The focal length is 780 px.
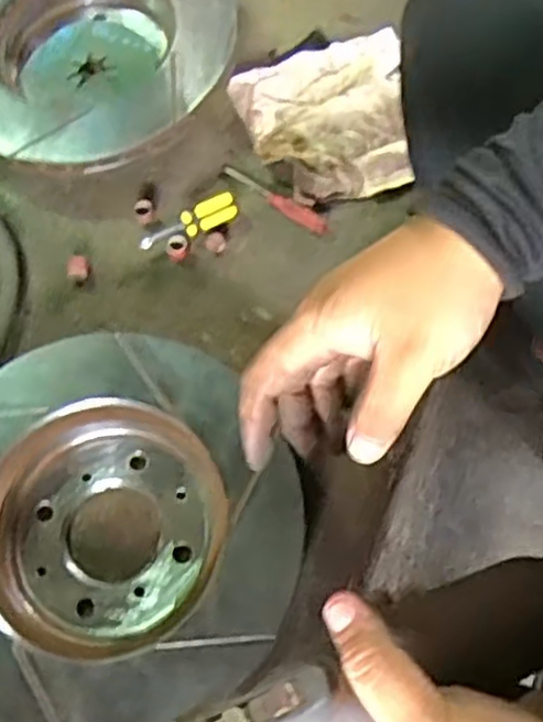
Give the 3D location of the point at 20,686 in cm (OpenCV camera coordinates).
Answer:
(-14.8, 19.1, 46.5)

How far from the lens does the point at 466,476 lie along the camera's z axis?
0.757 meters

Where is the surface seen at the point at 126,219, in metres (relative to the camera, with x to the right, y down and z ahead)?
(-0.118, -0.115, 0.629)

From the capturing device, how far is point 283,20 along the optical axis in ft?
2.308

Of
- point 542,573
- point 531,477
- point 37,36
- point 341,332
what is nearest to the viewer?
point 341,332

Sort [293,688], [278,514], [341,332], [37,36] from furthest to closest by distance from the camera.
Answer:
[37,36] → [278,514] → [341,332] → [293,688]

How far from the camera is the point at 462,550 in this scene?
29.47 inches

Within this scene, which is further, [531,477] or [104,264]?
[531,477]

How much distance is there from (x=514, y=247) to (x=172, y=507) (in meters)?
0.321

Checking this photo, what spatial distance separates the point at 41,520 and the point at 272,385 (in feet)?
0.919

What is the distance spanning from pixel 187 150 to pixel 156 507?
0.293 metres

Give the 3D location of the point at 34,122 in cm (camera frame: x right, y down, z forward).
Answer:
(-18.6, -18.7, 60.4)

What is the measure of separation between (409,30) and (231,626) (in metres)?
0.366

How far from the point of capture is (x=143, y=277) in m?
0.612

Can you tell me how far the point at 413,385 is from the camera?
0.993 ft

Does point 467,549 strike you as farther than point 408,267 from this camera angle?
Yes

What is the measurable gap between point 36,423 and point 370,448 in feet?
0.926

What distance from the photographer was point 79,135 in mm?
599

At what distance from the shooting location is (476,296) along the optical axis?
11.89 inches

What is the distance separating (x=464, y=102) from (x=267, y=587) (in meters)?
0.308

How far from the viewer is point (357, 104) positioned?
0.617m

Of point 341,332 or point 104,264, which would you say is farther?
point 104,264

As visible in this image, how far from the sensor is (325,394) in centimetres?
38.0
